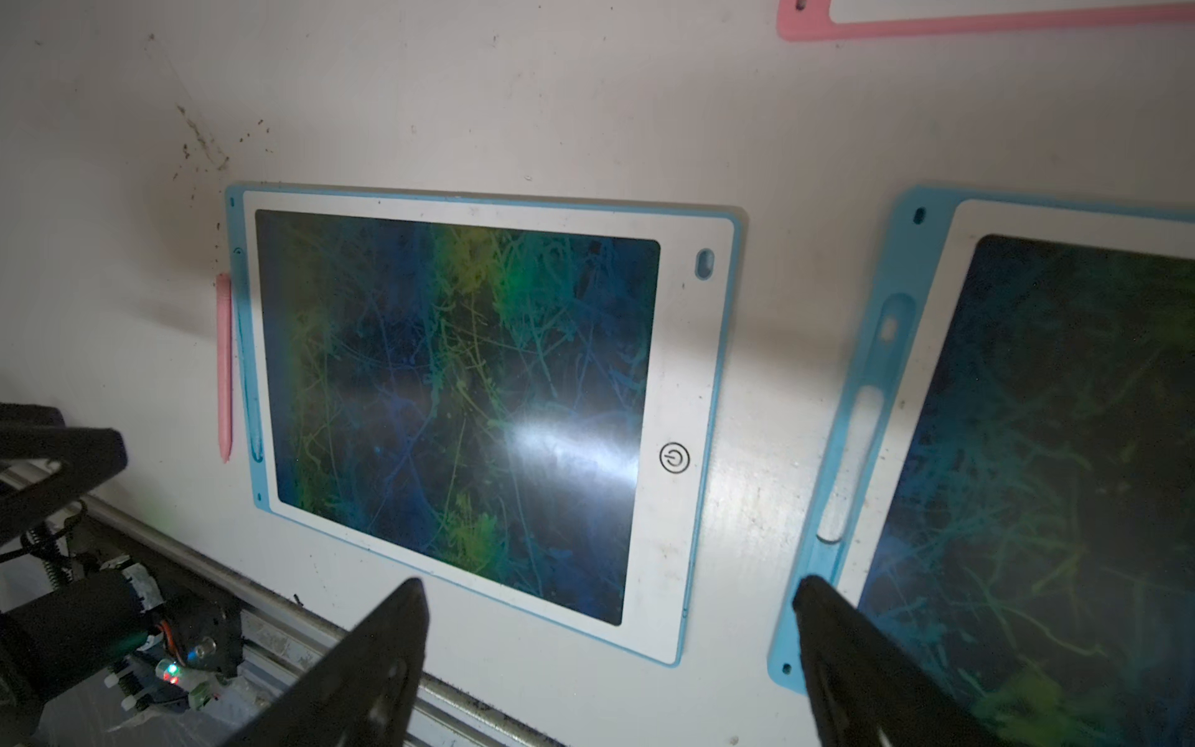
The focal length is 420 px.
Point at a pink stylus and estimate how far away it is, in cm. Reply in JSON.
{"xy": [221, 278], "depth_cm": 26.0}
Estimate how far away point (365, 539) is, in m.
0.252
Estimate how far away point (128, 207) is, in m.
0.280
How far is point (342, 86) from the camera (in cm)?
20.4
